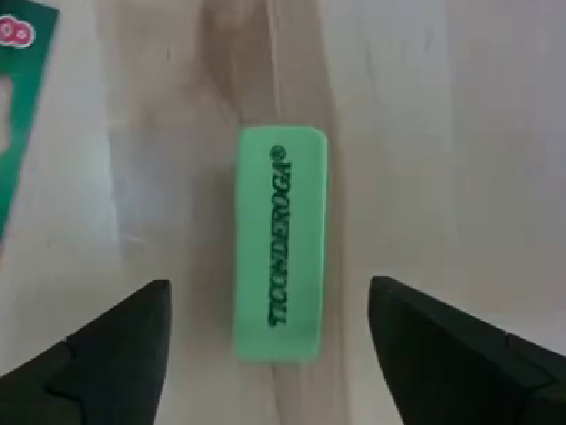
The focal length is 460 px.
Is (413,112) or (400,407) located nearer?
(400,407)

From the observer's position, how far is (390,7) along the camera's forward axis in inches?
4.76

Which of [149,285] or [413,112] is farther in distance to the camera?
[413,112]

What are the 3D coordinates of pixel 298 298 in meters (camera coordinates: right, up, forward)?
(0.003, -0.021, 0.112)

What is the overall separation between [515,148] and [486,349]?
0.221ft

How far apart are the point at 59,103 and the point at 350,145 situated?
0.076 metres

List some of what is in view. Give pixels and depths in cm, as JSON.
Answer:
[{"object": "bright green block", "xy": [279, 242], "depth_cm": 11.1}]

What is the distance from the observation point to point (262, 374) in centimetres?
12.3

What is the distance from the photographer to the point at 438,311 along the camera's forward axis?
91 millimetres

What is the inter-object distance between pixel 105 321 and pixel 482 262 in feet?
0.311

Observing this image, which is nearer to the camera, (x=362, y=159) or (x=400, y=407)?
(x=400, y=407)

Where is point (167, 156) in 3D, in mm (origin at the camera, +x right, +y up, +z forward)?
(-30, 14, 118)

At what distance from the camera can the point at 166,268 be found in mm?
119

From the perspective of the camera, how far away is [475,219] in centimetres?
12.5

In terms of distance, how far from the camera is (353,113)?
0.121m

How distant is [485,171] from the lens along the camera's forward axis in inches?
4.90

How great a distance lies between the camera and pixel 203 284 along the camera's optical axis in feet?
0.395

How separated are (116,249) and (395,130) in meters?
0.078
